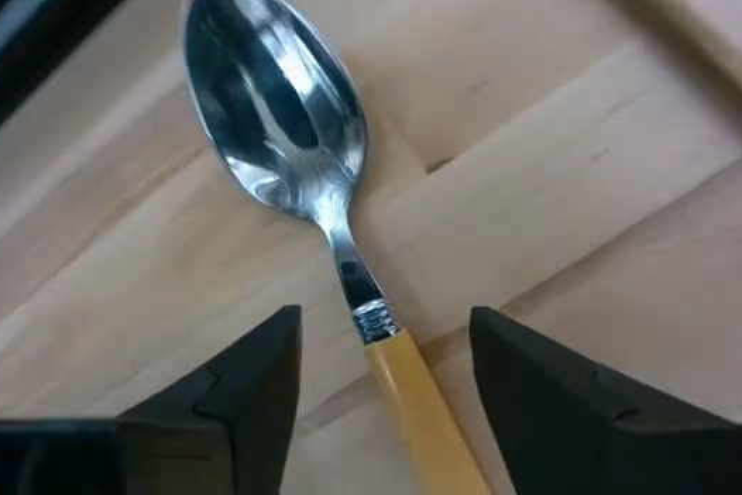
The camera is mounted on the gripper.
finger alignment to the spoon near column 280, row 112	left 2.7 centimetres, then up 4.7 centimetres
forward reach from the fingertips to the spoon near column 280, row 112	2.4 centimetres
